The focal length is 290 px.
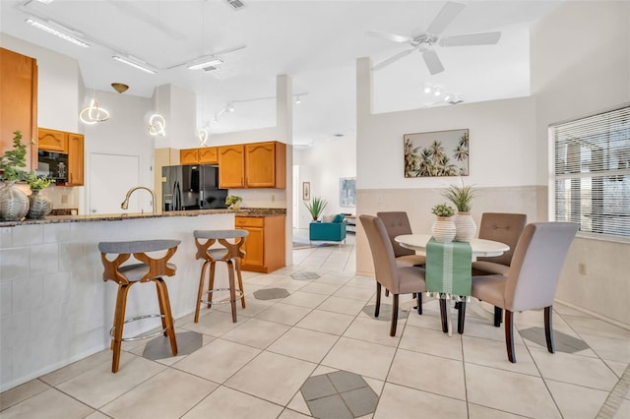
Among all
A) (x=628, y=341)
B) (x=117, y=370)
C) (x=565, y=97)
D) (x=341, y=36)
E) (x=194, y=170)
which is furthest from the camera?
(x=194, y=170)

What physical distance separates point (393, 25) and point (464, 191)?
2.25 m

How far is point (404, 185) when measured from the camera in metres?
4.18

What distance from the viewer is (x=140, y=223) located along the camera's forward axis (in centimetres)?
247

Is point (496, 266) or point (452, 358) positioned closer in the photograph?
point (452, 358)

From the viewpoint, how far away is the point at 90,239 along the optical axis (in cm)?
212

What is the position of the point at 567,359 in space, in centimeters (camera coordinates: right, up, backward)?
(181, -108, -207)

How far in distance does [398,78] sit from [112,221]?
460cm

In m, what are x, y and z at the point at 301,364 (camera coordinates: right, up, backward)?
(-0.09, -1.08, -2.01)

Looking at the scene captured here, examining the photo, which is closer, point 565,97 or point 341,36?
point 565,97

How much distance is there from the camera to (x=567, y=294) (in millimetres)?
3145

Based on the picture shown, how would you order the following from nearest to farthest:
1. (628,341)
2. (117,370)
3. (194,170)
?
(117,370)
(628,341)
(194,170)

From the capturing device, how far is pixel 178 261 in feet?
9.31

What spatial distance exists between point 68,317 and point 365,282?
10.4 ft

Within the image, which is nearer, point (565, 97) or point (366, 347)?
point (366, 347)

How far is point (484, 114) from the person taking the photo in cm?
377

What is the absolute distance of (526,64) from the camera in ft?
14.8

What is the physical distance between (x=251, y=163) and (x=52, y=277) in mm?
3378

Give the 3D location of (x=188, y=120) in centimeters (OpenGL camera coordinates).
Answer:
(-244, 172, -557)

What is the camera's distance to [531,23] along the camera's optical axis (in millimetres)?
3477

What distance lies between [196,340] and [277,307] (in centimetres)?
92

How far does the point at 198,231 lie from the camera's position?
2.73 meters

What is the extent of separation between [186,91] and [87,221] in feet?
13.8
